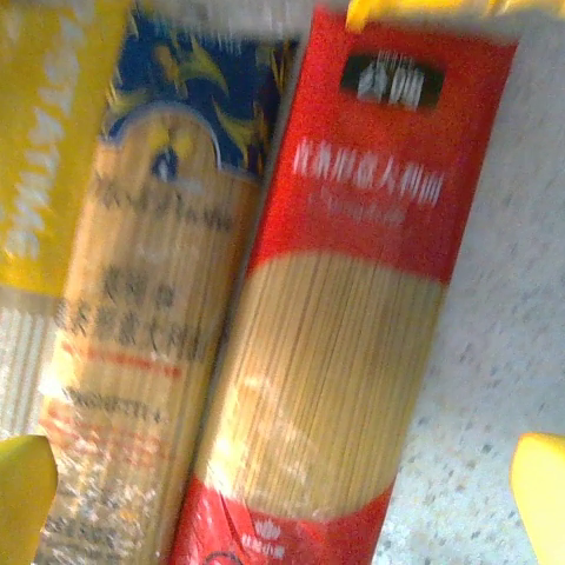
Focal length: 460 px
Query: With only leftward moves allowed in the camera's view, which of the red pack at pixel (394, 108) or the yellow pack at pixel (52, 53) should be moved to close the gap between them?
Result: the red pack
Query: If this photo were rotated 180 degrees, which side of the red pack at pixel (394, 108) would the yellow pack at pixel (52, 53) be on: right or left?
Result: right
